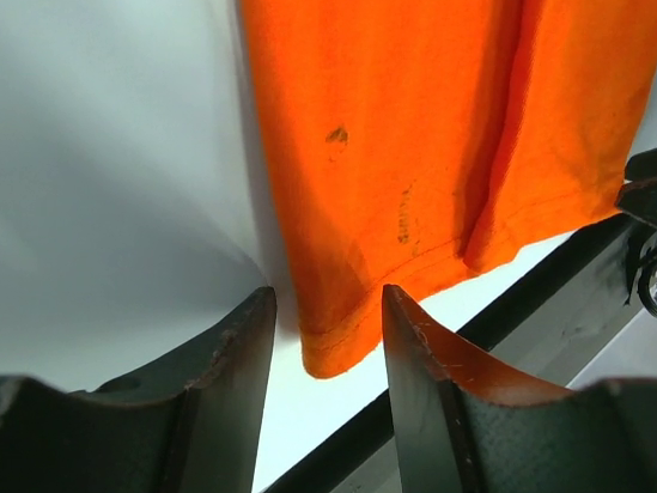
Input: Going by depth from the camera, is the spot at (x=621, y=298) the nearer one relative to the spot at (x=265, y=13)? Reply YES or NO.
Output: NO
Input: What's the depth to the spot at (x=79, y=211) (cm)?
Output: 10.8
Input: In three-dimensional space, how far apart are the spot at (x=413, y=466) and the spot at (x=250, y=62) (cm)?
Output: 9.7
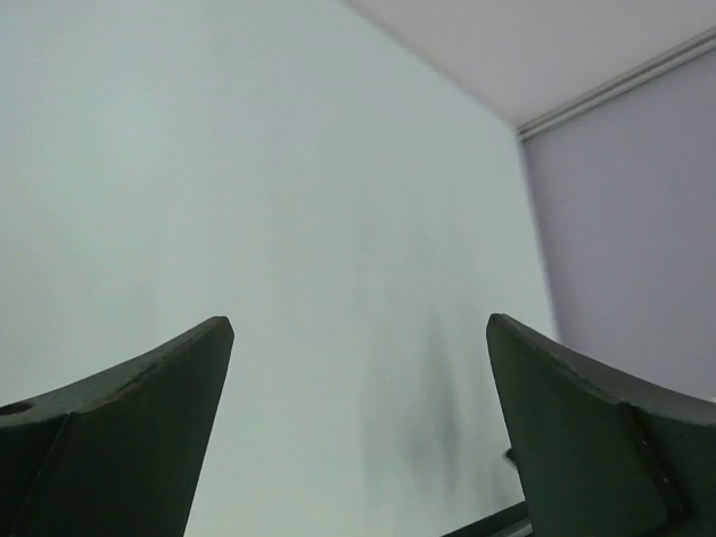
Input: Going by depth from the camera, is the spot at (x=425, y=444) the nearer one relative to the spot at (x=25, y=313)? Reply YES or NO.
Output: NO
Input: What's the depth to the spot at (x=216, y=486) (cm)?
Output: 33.4
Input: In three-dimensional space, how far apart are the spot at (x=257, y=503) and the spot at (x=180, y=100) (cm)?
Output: 35.4
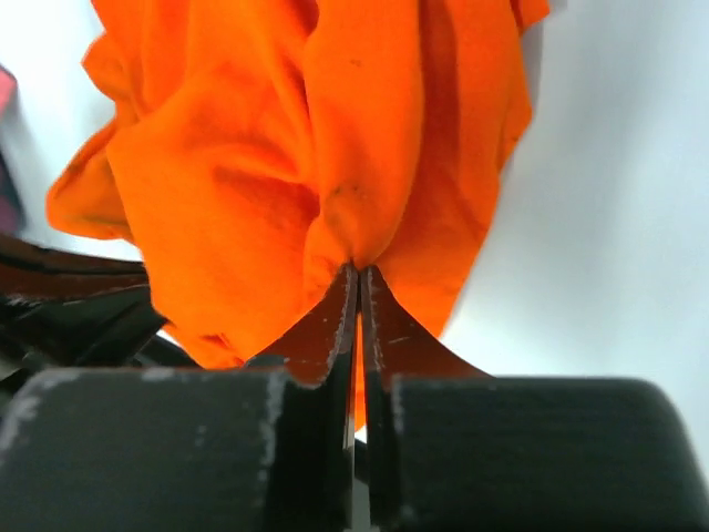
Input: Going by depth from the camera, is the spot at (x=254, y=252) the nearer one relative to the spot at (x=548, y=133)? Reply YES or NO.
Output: NO
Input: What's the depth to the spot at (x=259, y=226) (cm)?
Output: 19.0
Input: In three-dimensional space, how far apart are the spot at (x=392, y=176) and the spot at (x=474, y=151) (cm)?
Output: 3.5
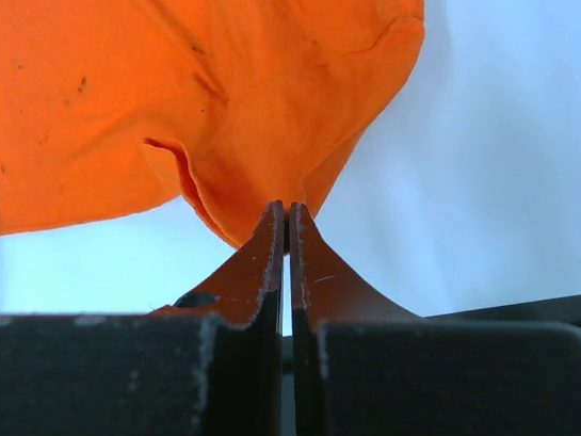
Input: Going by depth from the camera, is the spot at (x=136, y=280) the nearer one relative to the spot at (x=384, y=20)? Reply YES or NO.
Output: NO
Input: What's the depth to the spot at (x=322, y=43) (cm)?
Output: 35.2
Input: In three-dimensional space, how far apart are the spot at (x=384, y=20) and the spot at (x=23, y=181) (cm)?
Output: 40.1
